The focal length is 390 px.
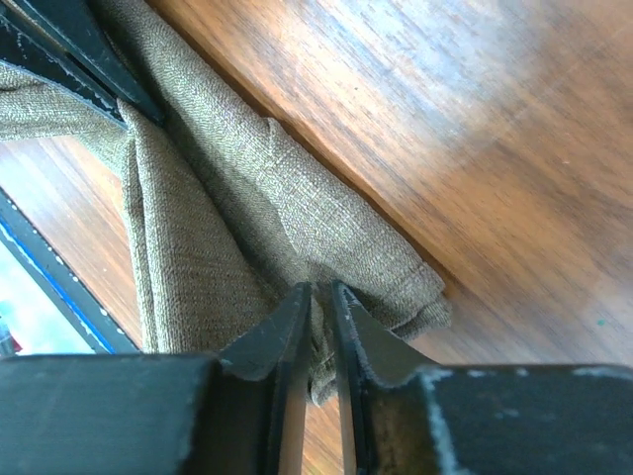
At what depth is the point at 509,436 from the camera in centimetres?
3.0

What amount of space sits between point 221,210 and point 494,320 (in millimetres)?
110

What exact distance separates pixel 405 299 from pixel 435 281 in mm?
12

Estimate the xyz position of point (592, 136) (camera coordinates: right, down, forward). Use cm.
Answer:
(6.1, -2.4, 8.7)

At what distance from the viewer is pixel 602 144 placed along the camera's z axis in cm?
8.6

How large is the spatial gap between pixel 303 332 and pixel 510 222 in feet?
0.211

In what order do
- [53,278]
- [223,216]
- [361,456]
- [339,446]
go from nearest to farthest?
[361,456] < [223,216] < [339,446] < [53,278]

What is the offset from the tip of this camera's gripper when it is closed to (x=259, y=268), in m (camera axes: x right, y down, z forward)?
(-0.026, -0.007, 0.014)

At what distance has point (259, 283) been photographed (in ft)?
0.530

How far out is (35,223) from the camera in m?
0.359

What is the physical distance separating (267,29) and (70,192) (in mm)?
226

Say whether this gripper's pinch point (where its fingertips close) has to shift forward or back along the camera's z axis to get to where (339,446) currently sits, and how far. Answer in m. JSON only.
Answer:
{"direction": "forward", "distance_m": 0.076}

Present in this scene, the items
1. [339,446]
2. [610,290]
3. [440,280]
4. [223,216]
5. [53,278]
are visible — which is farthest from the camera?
[53,278]

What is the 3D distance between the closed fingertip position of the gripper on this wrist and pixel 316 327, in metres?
0.014

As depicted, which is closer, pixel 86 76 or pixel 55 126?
pixel 86 76

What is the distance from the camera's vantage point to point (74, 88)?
129mm

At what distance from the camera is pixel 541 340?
0.119 m

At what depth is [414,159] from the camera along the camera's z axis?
0.114 metres

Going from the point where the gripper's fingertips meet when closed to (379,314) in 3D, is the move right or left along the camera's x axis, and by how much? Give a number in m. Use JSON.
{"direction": "right", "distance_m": 0.021}

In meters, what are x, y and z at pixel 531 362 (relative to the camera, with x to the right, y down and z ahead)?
(0.068, 0.039, 0.127)

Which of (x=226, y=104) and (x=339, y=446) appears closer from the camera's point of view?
(x=226, y=104)

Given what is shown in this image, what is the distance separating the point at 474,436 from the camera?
30mm

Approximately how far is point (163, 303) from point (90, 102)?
0.076 metres

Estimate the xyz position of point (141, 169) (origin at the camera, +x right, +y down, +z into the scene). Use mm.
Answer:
(-66, -27, 140)

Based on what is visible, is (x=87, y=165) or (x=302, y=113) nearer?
(x=302, y=113)

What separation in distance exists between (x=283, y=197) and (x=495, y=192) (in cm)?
6.7

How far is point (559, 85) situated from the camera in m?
0.086
